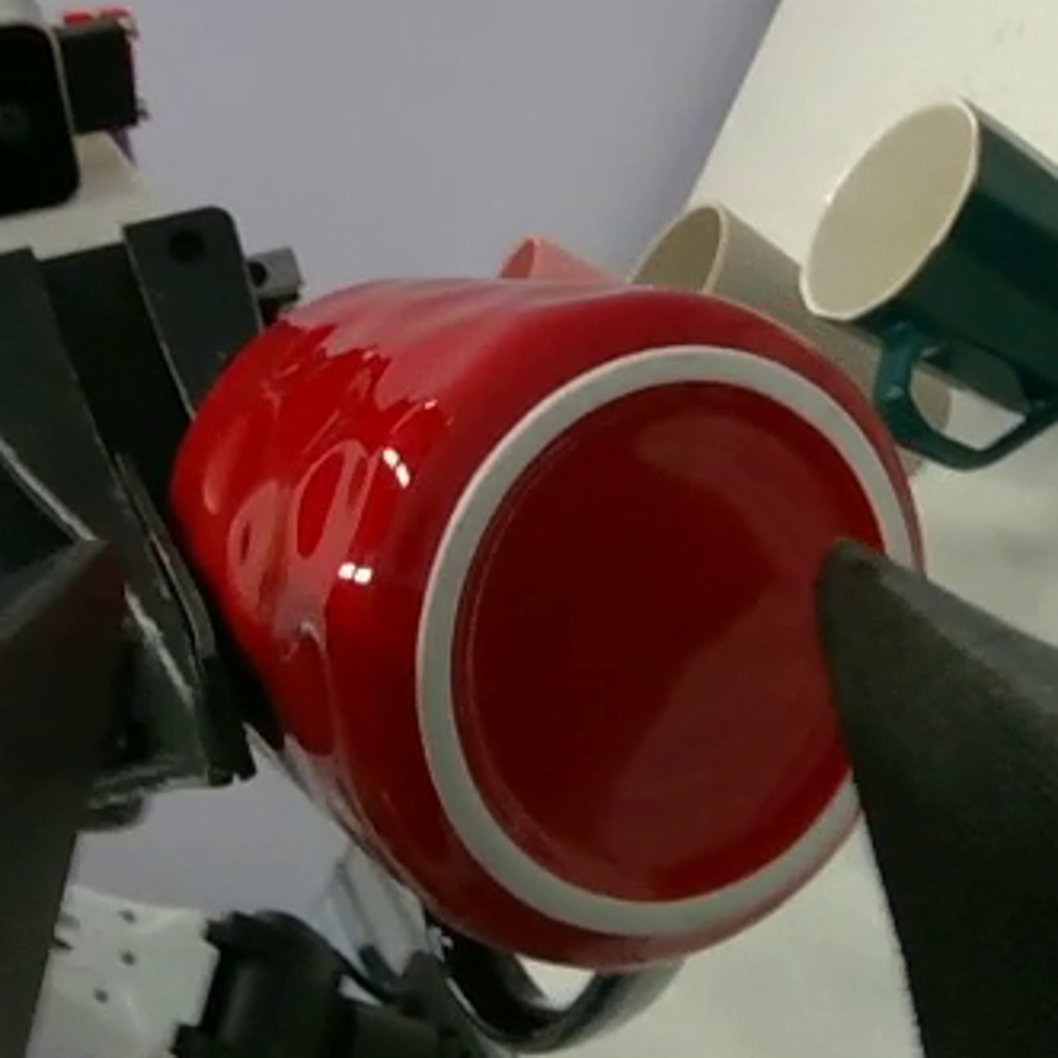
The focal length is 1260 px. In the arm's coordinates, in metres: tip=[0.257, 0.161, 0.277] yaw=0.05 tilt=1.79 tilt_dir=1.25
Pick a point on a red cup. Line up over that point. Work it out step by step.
Red cup: at (509, 529)
Going straight down, the gripper lands at: (464, 532)
Error right in the picture ≈ 0.012 m
Error up in the picture ≈ -0.018 m
Picture right, in the arm's axes = (cos(yaw), sin(yaw)) = (cos(0.05), sin(0.05)) = (0.999, 0.050)
Picture up, in the arm's axes = (-sin(yaw), cos(yaw)) = (-0.050, 0.999)
Move = error right × picture right + error up × picture up = 0.012 × (0.999, 0.050) + (-0.018) × (-0.050, 0.999) = (0.013, -0.017) m
Goal = tip + move = (0.257, 0.161) + (0.013, -0.017) = (0.270, 0.144) m
Length of the move = √(0.013² + (-0.017)²) = 0.021 m
Lined up to begin with (within 0.02 m)? 0.021 ≥ 0.02, so no
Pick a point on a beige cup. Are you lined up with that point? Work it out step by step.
Beige cup: at (730, 247)
Going straight down, the gripper lands at: (464, 532)
Error right in the picture ≈ -0.019 m (measured parallel to the ground, though from here the point appears right of the landing spot)
Error up in the picture ≈ 0.327 m
Picture right, in the arm's axes = (cos(yaw), sin(yaw)) = (cos(0.05), sin(0.05)) = (0.999, 0.050)
Picture up, in the arm's axes = (-sin(yaw), cos(yaw)) = (-0.050, 0.999)
Move = error right × picture right + error up × picture up = -0.019 × (0.999, 0.050) + 0.327 × (-0.050, 0.999) = (-0.035, 0.326) m
Goal = tip + move = (0.257, 0.161) + (-0.035, 0.326) = (0.222, 0.487) m
Length of the move = √((-0.035)² + 0.326²) = 0.328 m
Lined up (within 0.02 m)? 0.328 ≥ 0.02, so no
